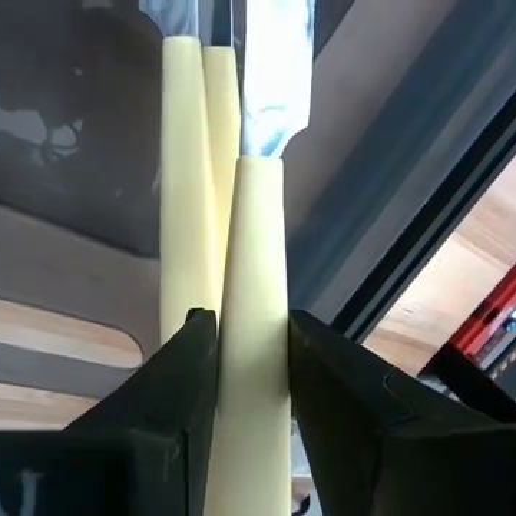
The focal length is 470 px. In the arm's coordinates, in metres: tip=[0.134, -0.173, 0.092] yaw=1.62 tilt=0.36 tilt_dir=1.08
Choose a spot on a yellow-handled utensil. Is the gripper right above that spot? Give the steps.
Yellow-handled utensil: pixel (254, 215)
Going straight down, the gripper lands at: (224, 273)
Gap right in the picture ≈ -0.001 m
Gap up in the picture ≈ 0.027 m
Picture right, in the arm's axes = (cos(yaw), sin(yaw)) = (cos(1.62), sin(1.62)) = (-0.049, 0.999)
Picture up, in the arm's axes = (-sin(yaw), cos(yaw)) = (-0.999, -0.049)
Move = gap right × picture right + gap up × picture up = -0.001 × (-0.049, 0.999) + 0.027 × (-0.999, -0.049) = (-0.027, -0.002) m
Goal = tip + move = (0.134, -0.173) + (-0.027, -0.002) = (0.107, -0.175) m
Length of the move = √((-0.027)² + (-0.002)²) = 0.027 m
Lined up (within 0.02 m)? 0.027 ≥ 0.02, so no
